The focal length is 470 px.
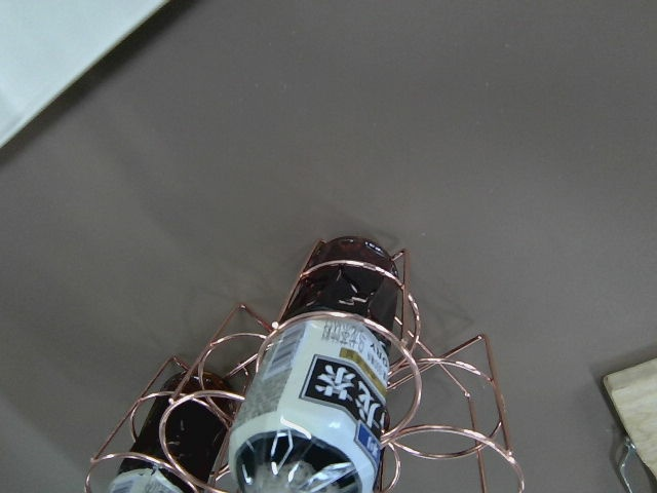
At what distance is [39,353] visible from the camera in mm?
426

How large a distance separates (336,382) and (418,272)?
16.6 centimetres

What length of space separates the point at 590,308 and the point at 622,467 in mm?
161

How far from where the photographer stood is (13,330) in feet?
1.37

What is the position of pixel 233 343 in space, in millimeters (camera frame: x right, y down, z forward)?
(-80, 82, 395)

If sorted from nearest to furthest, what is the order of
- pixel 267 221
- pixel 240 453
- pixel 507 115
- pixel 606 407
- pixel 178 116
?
pixel 240 453 < pixel 507 115 < pixel 178 116 < pixel 267 221 < pixel 606 407

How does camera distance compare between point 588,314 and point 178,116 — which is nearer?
point 178,116

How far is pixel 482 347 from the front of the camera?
14.47 inches

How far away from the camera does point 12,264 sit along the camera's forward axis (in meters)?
0.39

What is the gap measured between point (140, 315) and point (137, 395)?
0.296 feet

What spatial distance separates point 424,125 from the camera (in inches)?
11.88

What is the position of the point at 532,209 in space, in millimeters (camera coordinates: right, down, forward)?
(135, -24, 317)

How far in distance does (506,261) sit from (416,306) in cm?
7.2

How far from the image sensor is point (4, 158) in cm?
34.6

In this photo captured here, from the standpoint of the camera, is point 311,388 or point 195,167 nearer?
point 311,388

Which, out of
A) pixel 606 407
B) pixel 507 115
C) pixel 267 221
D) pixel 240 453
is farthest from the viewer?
pixel 606 407

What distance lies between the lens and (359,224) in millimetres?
336

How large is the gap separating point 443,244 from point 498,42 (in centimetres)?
13.3

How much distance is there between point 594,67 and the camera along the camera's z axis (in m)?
0.28

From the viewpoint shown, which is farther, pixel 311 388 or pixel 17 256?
pixel 17 256

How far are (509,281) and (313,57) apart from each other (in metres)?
0.20

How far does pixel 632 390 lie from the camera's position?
1.150 feet

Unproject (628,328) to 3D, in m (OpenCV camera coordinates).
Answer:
(0.218, 0.061, 0.346)
